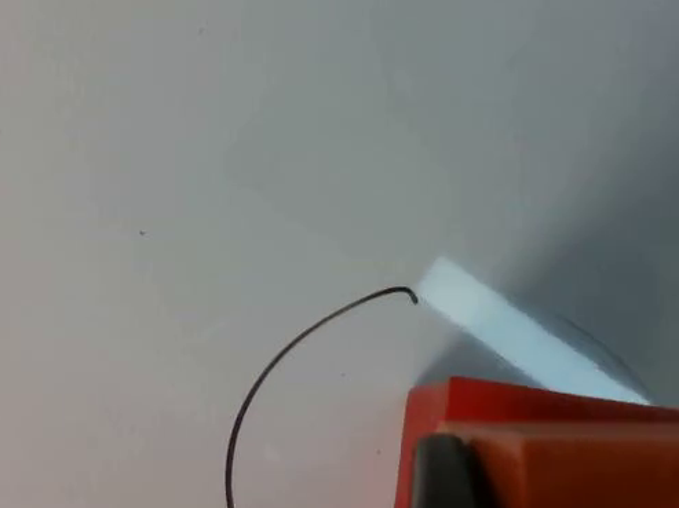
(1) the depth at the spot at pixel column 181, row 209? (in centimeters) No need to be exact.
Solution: 23
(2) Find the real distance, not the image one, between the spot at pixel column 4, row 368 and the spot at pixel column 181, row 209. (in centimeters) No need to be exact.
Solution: 6
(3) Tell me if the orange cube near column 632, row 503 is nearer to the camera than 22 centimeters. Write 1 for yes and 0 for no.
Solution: 1
